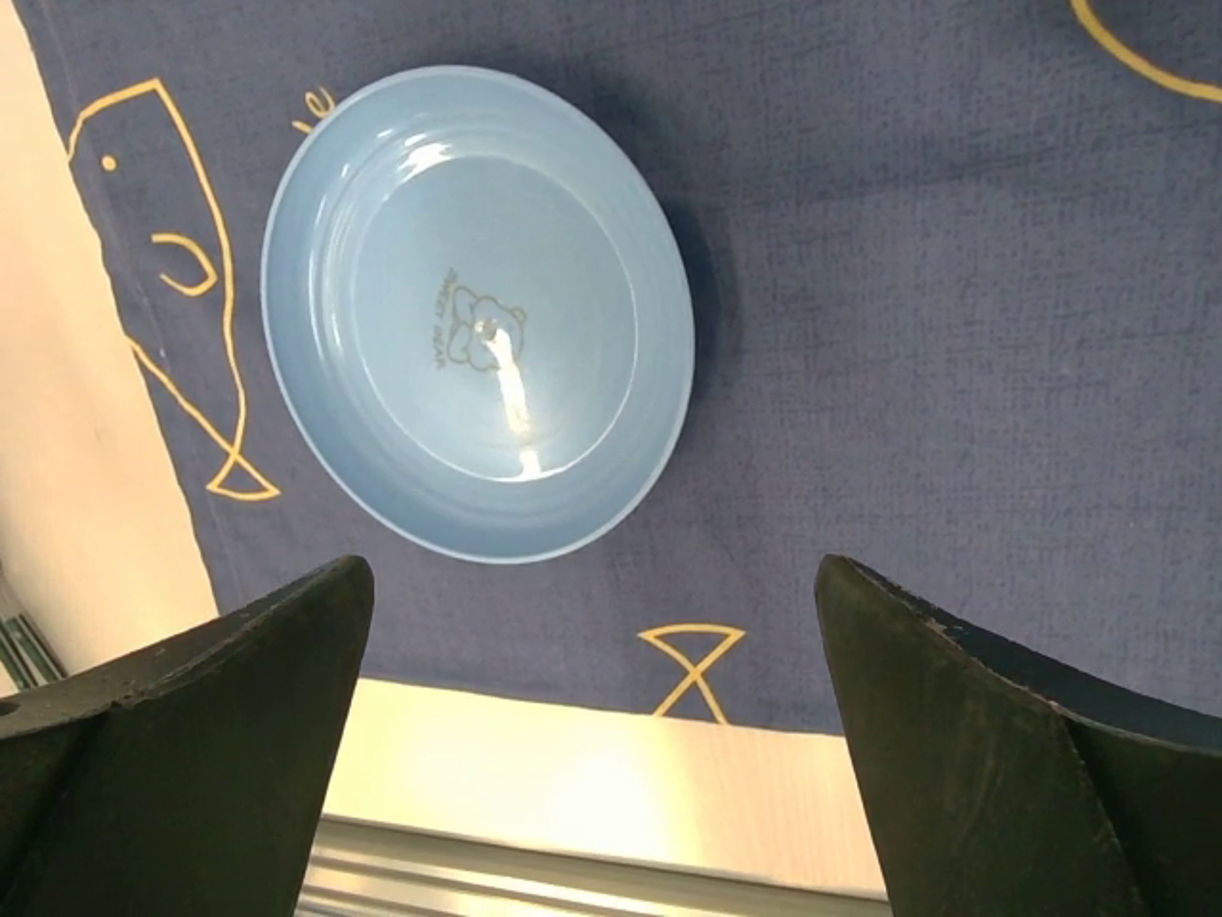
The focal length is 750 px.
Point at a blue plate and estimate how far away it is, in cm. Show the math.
Location: (478, 304)
Opposite edges: (398, 75), (558, 555)
Apparent size = √((558 − 398)² + (555 − 75)²) = 506 px
True size ≈ 19.7 cm
Depth = focal length × true size / apparent size = 750 × 19.7 / 506 = 29.2 cm
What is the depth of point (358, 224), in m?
0.32
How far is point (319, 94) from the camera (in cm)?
31.4
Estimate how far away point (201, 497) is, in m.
0.43
